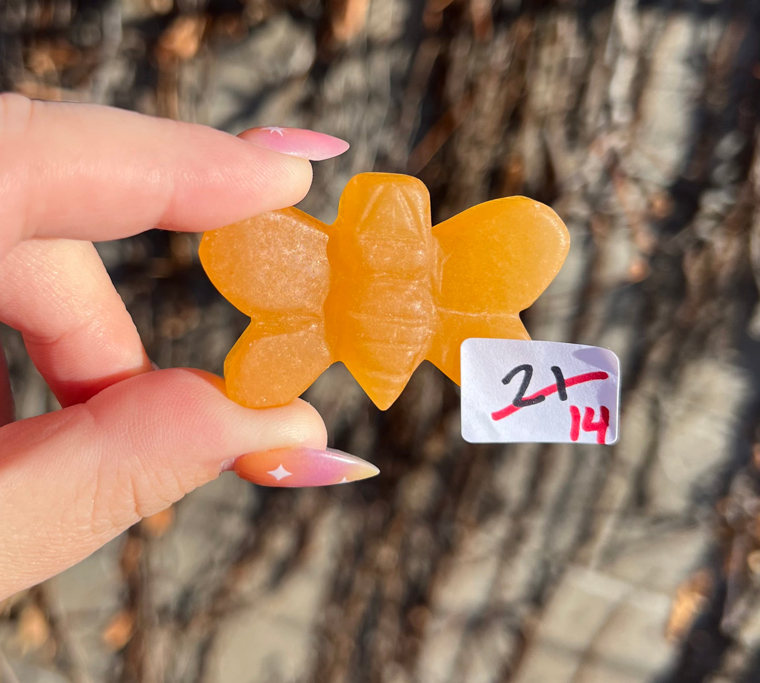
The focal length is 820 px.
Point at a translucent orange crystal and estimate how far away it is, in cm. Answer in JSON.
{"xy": [376, 286], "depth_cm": 11.3}
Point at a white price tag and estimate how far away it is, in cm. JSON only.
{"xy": [539, 392], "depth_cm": 11.6}
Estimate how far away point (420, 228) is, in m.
0.114
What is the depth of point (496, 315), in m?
0.117
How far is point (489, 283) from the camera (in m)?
0.116
